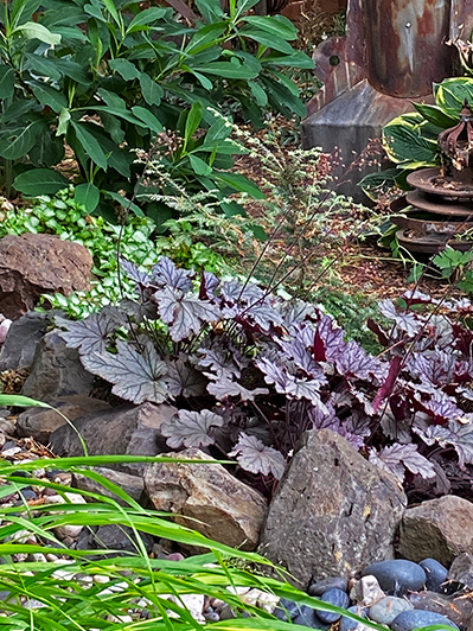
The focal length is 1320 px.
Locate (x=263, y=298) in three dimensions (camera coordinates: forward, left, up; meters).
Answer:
(2.76, -0.06, 0.04)

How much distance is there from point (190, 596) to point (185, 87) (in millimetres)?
2094

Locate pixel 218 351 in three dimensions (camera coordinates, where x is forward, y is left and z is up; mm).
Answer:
(2654, 34, -70)

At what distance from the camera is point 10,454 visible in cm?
268

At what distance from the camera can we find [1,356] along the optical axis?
3020mm

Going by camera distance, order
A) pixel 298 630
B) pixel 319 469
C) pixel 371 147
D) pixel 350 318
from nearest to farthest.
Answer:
pixel 298 630, pixel 319 469, pixel 350 318, pixel 371 147

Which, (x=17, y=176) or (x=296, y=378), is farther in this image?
(x=17, y=176)

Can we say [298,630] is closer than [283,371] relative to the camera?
Yes

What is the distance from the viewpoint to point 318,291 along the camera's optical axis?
126 inches

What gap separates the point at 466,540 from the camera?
92.5 inches

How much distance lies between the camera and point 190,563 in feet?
4.80

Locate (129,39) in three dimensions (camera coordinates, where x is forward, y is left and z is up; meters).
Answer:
(3.86, 0.32, 0.81)

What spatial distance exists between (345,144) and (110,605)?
11.1 ft

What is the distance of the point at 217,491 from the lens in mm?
2320

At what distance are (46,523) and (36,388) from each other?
1.30 meters

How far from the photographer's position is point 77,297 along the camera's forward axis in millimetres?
3103

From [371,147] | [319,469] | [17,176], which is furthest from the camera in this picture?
[371,147]

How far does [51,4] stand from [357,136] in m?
1.16

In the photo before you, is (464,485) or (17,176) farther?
(17,176)

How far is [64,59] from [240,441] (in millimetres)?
1747

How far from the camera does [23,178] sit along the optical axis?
12.0 feet

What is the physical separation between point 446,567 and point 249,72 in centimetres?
195

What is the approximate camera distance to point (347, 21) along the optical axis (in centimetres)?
492
